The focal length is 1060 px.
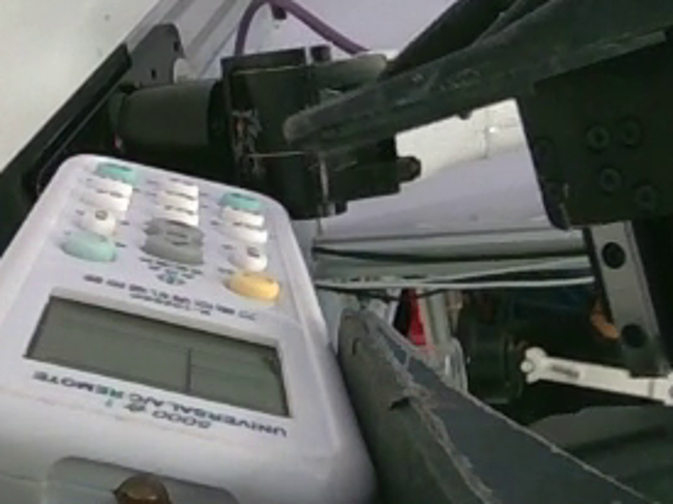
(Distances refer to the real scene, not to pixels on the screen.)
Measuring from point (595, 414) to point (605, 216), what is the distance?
4.2cm

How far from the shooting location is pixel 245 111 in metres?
0.499

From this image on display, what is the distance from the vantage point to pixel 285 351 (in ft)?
0.432

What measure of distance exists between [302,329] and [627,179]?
0.113 meters

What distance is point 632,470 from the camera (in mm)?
209

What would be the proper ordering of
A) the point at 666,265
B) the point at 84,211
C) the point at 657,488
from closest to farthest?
the point at 84,211 < the point at 657,488 < the point at 666,265

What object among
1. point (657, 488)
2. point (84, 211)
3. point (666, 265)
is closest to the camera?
point (84, 211)

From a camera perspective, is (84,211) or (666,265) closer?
(84,211)

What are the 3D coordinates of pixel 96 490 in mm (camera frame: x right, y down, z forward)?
(-23, 23, 102)

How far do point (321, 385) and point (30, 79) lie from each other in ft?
1.314

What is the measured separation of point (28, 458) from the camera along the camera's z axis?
100 mm

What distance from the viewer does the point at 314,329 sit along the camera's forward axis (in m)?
0.144

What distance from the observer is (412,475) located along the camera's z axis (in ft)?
0.332

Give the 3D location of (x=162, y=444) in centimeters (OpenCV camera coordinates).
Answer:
(-1.7, 1.8, 10.2)

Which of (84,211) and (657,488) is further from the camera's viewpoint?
(657,488)

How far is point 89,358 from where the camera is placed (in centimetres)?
11.5

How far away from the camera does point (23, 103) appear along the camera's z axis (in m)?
0.479

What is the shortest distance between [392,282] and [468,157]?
0.397m

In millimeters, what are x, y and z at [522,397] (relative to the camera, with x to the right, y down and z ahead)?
(264, 211, 1607)

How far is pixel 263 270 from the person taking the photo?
162 millimetres

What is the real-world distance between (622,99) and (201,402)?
0.146m

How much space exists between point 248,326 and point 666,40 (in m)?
0.125
